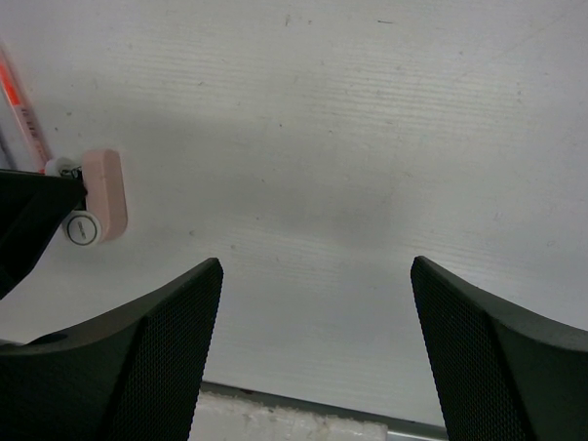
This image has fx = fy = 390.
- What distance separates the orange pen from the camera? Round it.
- About 0.27 metres.
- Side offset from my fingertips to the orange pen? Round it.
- 0.21 metres left.
